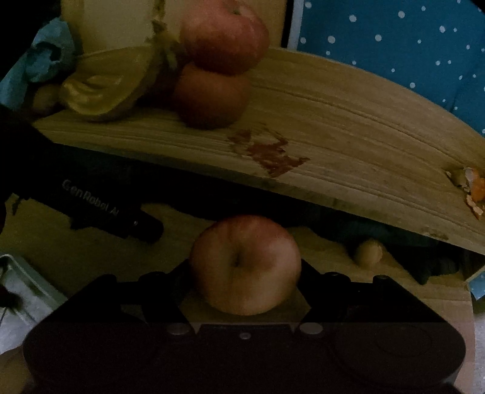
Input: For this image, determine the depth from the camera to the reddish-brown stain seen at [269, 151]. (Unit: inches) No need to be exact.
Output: ~7 in
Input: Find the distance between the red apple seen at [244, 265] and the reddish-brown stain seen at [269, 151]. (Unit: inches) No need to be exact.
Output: ~4 in
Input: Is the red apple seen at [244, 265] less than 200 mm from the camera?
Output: yes
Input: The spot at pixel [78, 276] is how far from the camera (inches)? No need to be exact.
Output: ~6 in
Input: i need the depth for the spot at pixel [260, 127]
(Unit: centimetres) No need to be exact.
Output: ~19 cm
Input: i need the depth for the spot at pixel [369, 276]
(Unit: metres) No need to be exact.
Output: ~0.18 m
